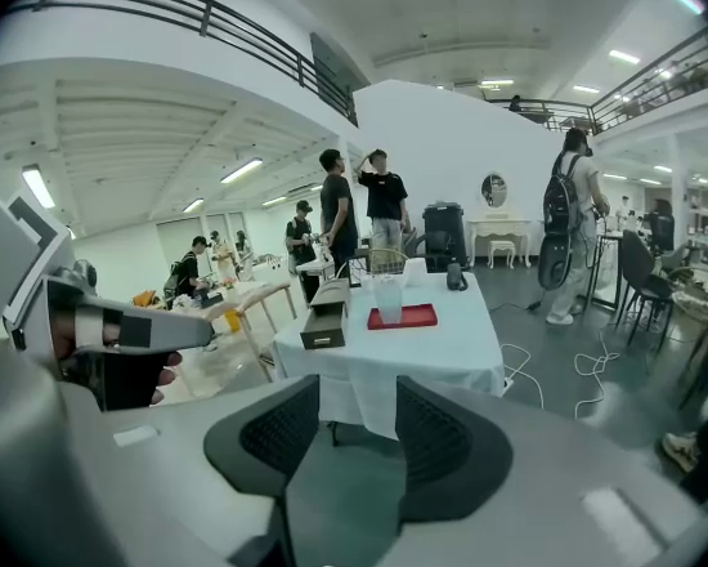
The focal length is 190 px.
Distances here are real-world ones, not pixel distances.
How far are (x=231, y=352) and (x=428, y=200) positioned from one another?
3601 mm

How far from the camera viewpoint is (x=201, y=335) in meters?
0.13

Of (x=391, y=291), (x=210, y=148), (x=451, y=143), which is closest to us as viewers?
(x=391, y=291)

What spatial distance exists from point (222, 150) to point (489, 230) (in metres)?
4.39

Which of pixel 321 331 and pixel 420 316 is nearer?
pixel 321 331

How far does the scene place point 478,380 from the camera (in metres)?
0.32

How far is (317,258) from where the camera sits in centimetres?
277.7

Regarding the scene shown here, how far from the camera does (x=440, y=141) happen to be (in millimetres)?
2604

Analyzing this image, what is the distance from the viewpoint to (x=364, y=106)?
9.621 feet

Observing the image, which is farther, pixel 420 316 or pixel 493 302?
pixel 493 302

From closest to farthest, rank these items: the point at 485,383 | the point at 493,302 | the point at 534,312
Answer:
1. the point at 485,383
2. the point at 534,312
3. the point at 493,302

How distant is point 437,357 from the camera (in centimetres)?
38.1

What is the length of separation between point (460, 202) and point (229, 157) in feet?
13.19

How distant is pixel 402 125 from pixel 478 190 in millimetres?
1699

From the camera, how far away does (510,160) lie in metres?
2.23

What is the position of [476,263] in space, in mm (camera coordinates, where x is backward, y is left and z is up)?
(-2859, -2011, 331)

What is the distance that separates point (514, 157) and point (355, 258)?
3324mm

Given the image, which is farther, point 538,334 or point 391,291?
point 538,334

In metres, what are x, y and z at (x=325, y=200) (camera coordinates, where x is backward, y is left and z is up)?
(-1.706, 0.268, 0.763)

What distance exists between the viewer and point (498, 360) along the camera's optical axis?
32.1 cm

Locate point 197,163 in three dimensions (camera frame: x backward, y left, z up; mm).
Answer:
(-2309, 2469, 1890)

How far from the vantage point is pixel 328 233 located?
1745 millimetres

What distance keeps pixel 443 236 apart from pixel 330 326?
94.08 inches
